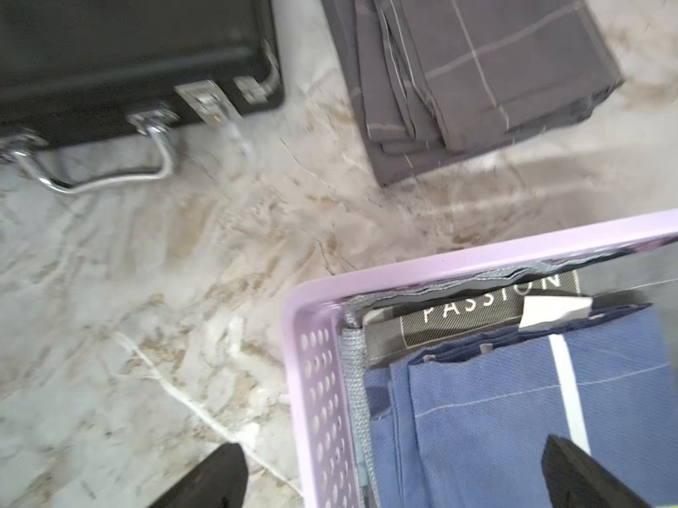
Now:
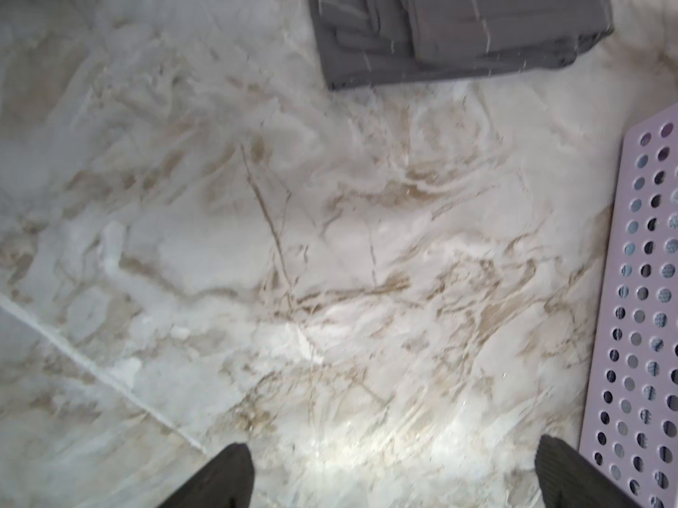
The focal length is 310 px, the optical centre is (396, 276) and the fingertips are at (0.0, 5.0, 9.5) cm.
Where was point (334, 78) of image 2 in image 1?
[384, 179]
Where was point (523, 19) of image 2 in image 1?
[536, 95]
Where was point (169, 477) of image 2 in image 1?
out of view
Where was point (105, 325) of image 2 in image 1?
[232, 397]
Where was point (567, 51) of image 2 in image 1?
[582, 109]
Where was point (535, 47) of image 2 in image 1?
[551, 113]
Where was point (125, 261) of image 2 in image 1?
[244, 346]
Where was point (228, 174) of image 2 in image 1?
[312, 266]
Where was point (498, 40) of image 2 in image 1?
[516, 118]
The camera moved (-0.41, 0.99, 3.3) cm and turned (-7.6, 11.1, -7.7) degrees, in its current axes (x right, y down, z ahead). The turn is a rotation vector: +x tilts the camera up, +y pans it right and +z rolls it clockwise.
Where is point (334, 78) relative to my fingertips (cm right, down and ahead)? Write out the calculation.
In image 1: (384, 179)
Lens distortion: small, but non-square pixels can throw off triangulation
Depth ≈ 19.4 cm
Right of the camera ≈ -3.9 cm
Down from the camera ≈ -11.6 cm
Offset = (right, down, depth) - fingertips = (-3.9, -11.6, 19.4) - (0.0, 5.0, 9.5) = (-3.9, -16.6, 9.9) cm
Would closing now pinch that exact spot? no
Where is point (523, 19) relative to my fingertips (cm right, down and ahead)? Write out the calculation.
In image 1: (536, 95)
Lens distortion: small
Without the rotation = (536, 95) rotated by (7.6, -11.1, 7.7) degrees = (503, 69)
Shift in y = 69 - 19 = 50 px
Pixels from centre = 69 - 276 = -207 px
Depth = (focal length · move down - pixels from centre · move ahead) / shift = (310 · 0.99 - (-207) · 3.3) / 50 = (306.9 - (-683.1)) / 50 = 990 / 50 = 19.8 cm
Right of the camera ≈ 8.2 cm
Down from the camera ≈ -15.5 cm
Offset = (right, down, depth) - fingertips = (8.2, -15.5, 19.8) - (0.0, 5.0, 9.5) = (8.2, -20.5, 10.3) cm
Would closing now pinch that exact spot? no
